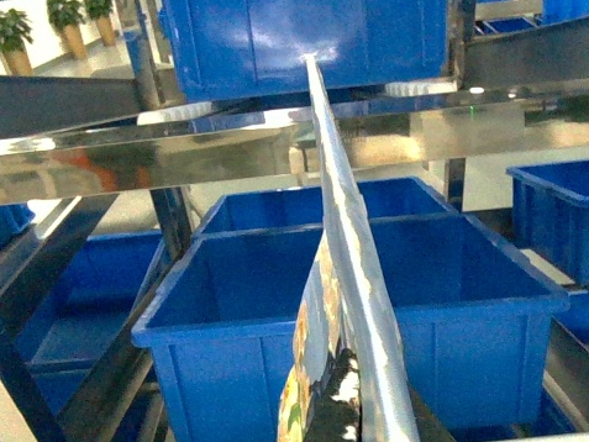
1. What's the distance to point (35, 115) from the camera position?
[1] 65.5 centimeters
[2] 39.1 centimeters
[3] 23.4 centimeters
[1]
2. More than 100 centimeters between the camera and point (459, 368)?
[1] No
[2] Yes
[1]
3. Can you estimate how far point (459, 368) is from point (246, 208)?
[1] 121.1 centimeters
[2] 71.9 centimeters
[2]
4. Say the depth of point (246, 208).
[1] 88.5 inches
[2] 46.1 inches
[2]
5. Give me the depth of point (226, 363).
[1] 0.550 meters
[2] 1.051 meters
[1]
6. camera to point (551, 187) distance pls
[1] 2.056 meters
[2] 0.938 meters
[2]
